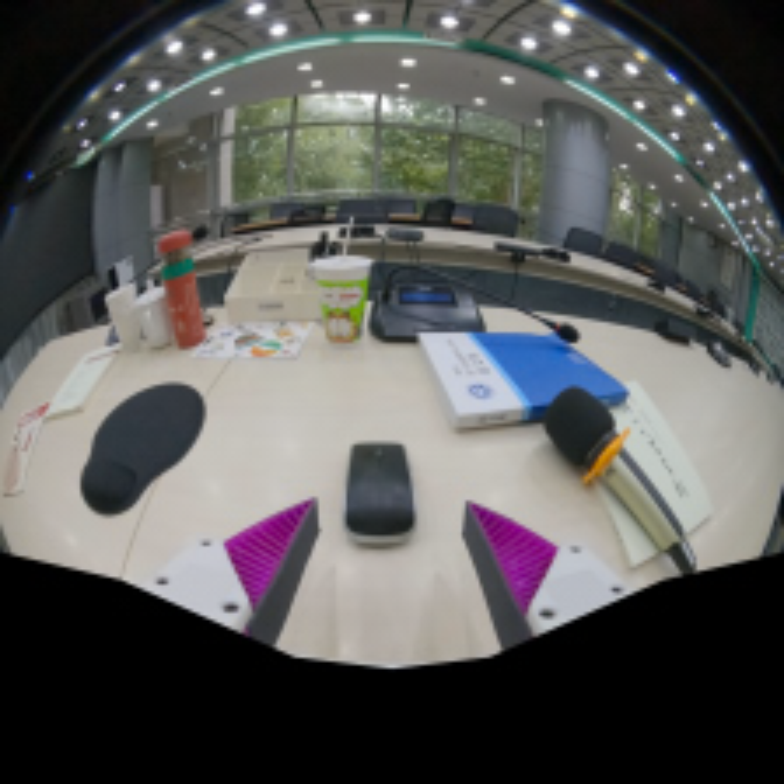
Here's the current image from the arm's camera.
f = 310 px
Input: Can you estimate how wide the small dark mouse at (379,502) actually is? I need it in cm. Round it. Just the number.
Output: 5
Input: Give the depth of the cup at (341,278) relative to the camera. I need it in cm. Round it. Just the number.
Output: 41
Input: Which is farther out, the small dark mouse at (379,502) or the blue book?
Output: blue book
